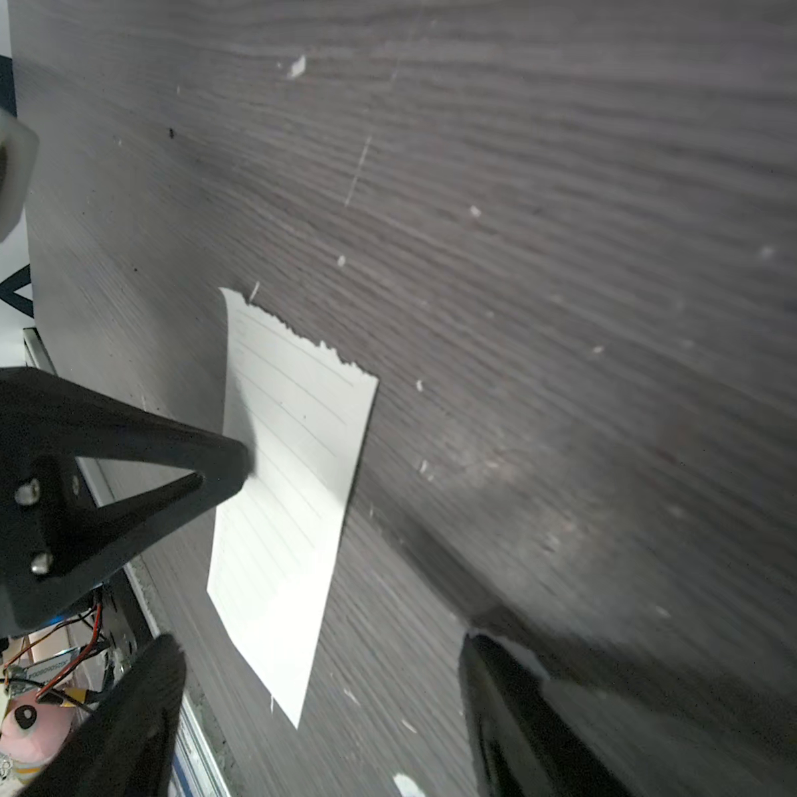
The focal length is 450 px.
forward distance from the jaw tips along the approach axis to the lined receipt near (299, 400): 56 millimeters
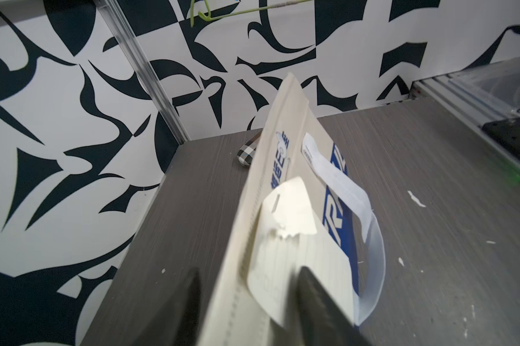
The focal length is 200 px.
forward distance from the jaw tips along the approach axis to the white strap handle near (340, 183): 85 millimeters
